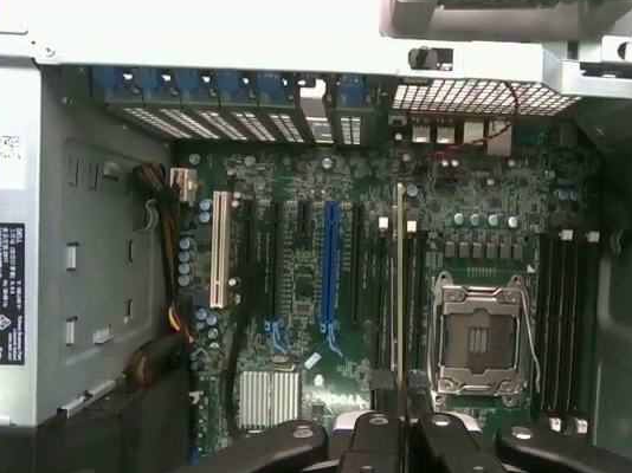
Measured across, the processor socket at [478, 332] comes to 77 millimetres.
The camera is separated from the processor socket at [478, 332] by 356 millimetres.
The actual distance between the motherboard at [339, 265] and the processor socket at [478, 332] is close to 119 millimetres.
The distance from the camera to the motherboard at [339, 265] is 355 millimetres.
